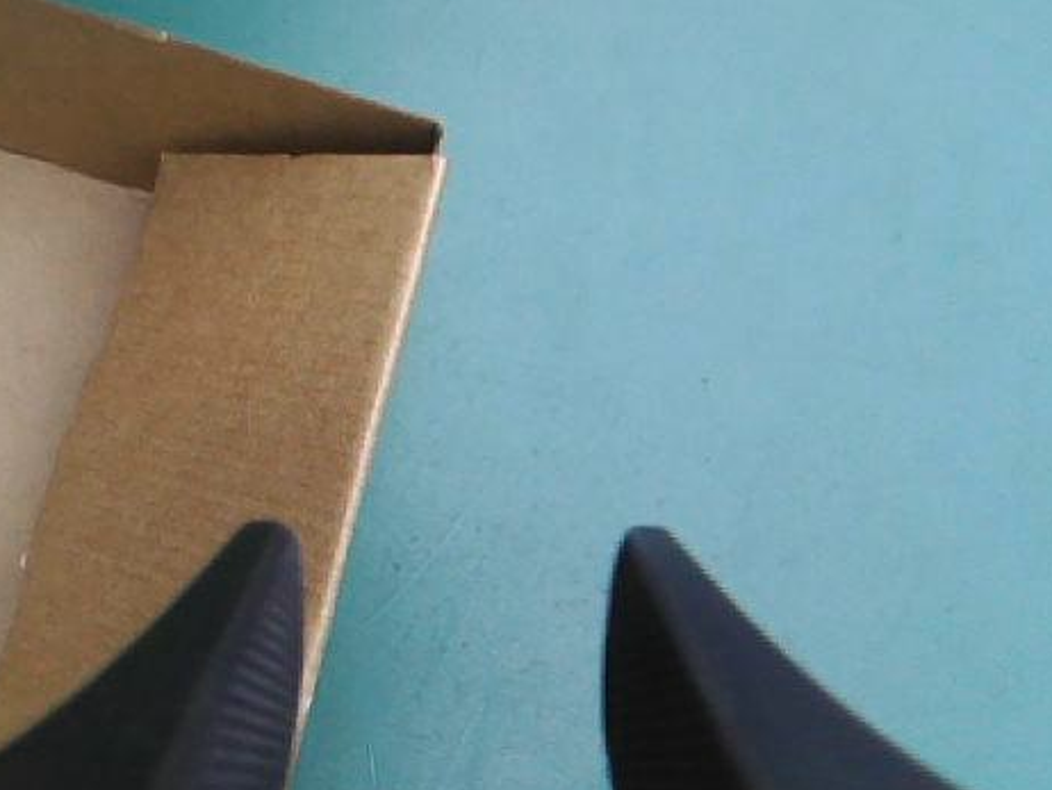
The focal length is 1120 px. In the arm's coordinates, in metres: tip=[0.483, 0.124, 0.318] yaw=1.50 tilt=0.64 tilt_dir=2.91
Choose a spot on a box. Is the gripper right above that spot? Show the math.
Box: pixel (242, 356)
Going straight down, the gripper lands at: (351, 614)
Gap right in the image ≈ -0.033 m
Gap up in the image ≈ 0.062 m
Image right, in the arm's axes = (cos(yaw), sin(yaw)) = (cos(1.50), sin(1.50)) = (0.071, 0.997)
Image up, in the arm's axes = (-sin(yaw), cos(yaw)) = (-0.997, 0.071)
Move = gap right × image right + gap up × image up = -0.033 × (0.071, 0.997) + 0.062 × (-0.997, 0.071) = (-0.064, -0.028) m
Goal = tip + move = (0.483, 0.124) + (-0.064, -0.028) = (0.419, 0.096) m
Length of the move = √((-0.064)² + (-0.028)²) = 0.070 m
Lined up (within 0.02 m)? 0.070 ≥ 0.02, so no
